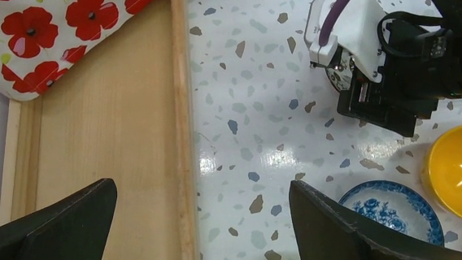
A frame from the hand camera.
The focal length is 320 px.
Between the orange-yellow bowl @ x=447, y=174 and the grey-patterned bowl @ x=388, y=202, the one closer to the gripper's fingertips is the grey-patterned bowl.
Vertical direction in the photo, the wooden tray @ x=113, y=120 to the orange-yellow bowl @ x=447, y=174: down.
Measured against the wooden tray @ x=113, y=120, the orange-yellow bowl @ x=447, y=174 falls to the right in the image.
